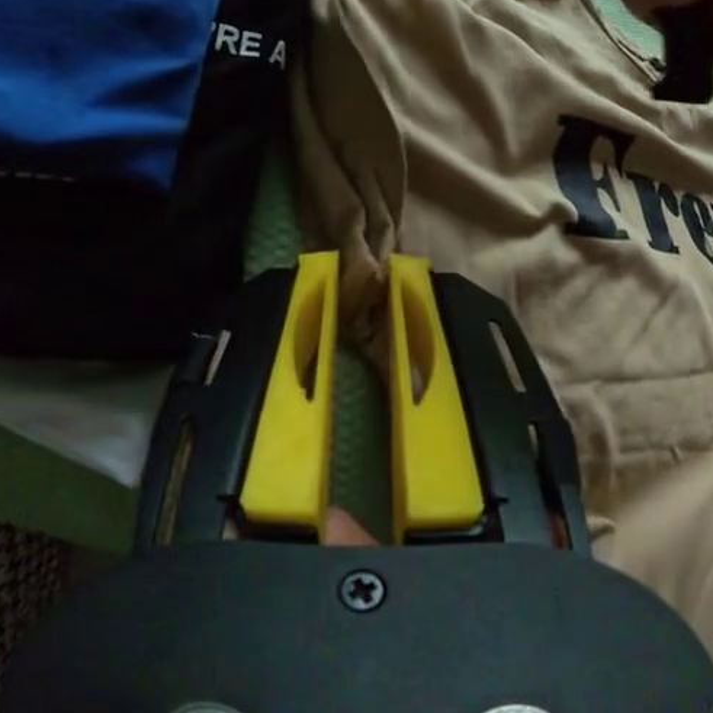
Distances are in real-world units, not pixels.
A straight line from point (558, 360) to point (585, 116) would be 15.5 centimeters long.
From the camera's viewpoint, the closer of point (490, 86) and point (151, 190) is point (151, 190).
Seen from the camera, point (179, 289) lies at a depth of 12.9 centimeters.
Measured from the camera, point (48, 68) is 8.1 centimeters away.
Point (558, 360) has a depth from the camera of 19.5 centimeters.
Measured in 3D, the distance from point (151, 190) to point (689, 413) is 31.1 centimeters.
